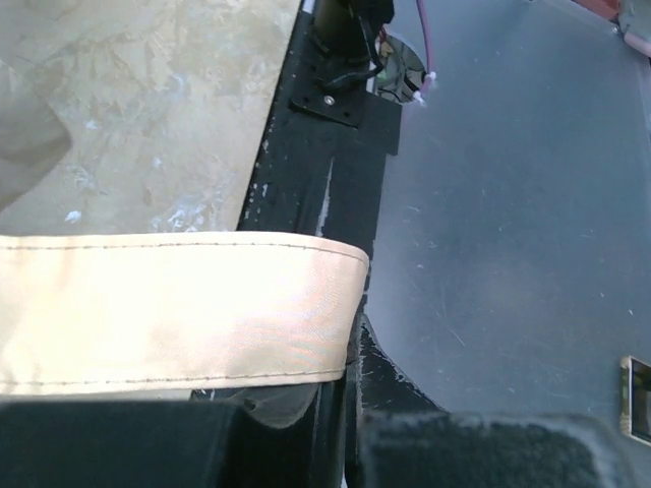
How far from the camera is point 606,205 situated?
0.501m

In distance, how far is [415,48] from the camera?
0.493m

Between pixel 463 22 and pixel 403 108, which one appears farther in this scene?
pixel 463 22

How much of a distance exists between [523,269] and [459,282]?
8.2 cm

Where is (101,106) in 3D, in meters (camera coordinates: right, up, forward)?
(-0.174, 0.108, 0.362)

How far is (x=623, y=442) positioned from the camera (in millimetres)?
386

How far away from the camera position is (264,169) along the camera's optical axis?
0.382 metres

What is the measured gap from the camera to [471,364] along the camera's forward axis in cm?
36.8

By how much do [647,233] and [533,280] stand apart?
0.713ft

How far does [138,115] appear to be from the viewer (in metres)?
0.369

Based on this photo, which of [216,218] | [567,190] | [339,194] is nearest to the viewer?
[216,218]

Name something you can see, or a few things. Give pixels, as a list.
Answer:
- stitched beige canopy hem (138, 310)

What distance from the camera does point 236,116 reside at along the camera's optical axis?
0.396 m

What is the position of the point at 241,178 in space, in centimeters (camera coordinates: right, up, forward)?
(-6.9, 5.5, 37.5)

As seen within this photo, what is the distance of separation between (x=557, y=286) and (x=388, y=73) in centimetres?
28.8

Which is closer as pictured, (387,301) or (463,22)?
(387,301)

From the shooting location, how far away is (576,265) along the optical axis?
17.69 inches

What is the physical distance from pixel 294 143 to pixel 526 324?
27.7 cm
